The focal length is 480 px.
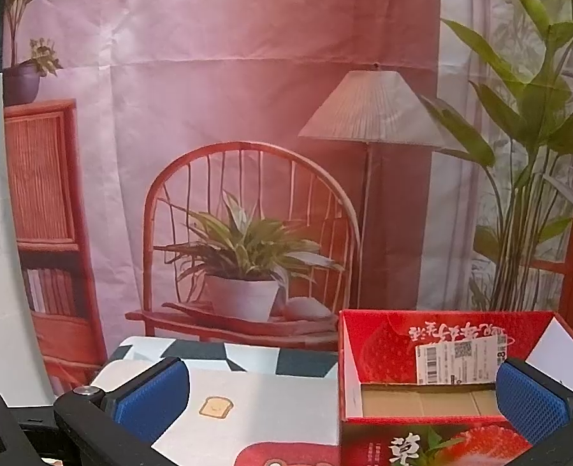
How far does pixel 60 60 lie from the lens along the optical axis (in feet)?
2.621

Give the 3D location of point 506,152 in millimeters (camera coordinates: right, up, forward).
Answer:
(369, 140, 738)

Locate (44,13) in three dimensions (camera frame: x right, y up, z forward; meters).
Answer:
(-0.485, 0.427, 0.777)

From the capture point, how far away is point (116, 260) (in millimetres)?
902

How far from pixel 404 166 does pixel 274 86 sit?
25.4 cm

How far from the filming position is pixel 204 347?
0.764 metres

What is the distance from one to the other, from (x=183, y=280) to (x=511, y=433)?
66.1 cm

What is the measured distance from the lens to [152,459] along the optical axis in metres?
0.072

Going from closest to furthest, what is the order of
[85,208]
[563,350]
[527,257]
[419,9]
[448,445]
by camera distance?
1. [448,445]
2. [563,350]
3. [419,9]
4. [527,257]
5. [85,208]

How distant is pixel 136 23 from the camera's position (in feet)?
2.508

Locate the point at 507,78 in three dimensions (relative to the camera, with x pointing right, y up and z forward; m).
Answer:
(0.360, 0.262, 0.701)

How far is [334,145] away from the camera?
779mm

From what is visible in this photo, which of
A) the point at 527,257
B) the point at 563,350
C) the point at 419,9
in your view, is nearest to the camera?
the point at 563,350

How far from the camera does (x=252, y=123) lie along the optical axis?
2.585ft

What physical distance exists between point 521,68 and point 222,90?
1.659 feet

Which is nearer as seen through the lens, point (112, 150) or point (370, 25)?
point (370, 25)

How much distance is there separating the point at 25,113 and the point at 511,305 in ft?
3.354

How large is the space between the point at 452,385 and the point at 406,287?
0.260 meters

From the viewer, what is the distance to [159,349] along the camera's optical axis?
757 millimetres

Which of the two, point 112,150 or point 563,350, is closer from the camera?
point 563,350

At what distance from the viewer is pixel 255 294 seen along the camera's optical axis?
877mm

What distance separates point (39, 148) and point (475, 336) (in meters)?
0.851

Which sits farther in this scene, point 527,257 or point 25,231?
point 25,231
